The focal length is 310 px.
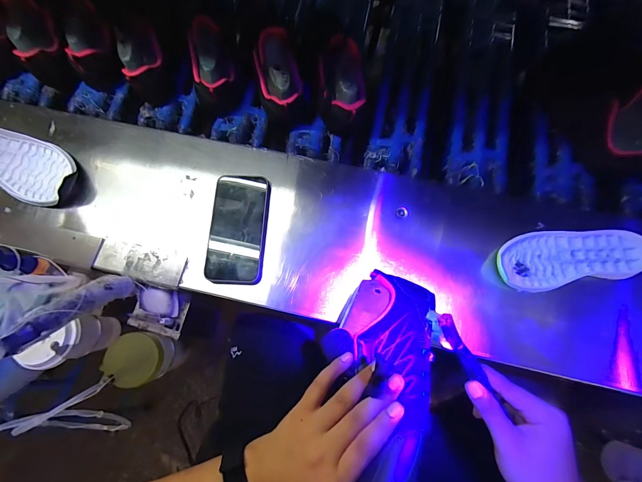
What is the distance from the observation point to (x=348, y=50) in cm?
46.9

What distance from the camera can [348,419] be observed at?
27.4 cm

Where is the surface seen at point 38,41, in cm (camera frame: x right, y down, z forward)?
(-49.4, -35.0, 53.4)

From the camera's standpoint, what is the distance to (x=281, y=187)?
19.04 inches

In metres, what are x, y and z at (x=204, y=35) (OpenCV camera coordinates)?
(-0.186, -0.327, 0.487)

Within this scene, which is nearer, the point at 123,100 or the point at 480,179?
the point at 480,179

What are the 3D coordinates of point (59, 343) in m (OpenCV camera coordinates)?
(-0.374, 0.146, 0.437)

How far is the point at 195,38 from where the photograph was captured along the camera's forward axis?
1.609ft

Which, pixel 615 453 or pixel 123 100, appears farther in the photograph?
pixel 123 100

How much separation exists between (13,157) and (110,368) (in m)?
0.382

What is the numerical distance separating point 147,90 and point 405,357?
24.47 inches

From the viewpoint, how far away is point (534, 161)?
1.728 feet

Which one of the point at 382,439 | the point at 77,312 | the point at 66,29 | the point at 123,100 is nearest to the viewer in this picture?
the point at 382,439

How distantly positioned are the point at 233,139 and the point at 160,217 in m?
0.189

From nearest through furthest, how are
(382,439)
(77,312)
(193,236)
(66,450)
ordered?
(382,439)
(77,312)
(193,236)
(66,450)

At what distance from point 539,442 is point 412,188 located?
0.367m

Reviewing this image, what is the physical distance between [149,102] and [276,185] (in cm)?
31.9

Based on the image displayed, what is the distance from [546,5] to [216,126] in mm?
700

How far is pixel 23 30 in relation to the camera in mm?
517

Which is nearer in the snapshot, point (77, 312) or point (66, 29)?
point (77, 312)

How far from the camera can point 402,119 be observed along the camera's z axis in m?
0.557

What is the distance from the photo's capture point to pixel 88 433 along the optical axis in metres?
1.063

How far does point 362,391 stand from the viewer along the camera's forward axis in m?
0.282
